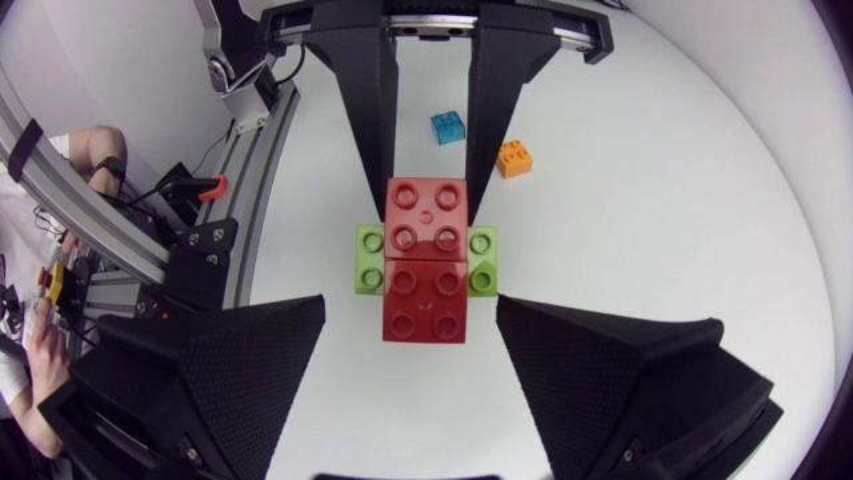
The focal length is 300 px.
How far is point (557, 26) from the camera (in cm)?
10.1
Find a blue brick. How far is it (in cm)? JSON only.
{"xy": [448, 128], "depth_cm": 32.1}
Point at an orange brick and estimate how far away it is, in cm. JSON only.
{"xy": [513, 158], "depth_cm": 28.1}
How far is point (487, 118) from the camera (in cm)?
10.1
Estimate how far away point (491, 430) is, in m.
0.18
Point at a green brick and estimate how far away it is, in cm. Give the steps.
Pixel: (368, 232)
Opposite edges: (369, 226), (369, 294)
Apparent size = 294 − 226 = 68 px
Actual size ≈ 2.9 cm
Distance = focal length × actual size ÷ apparent size = 300 × 2.9 ÷ 68 = 12.8 cm
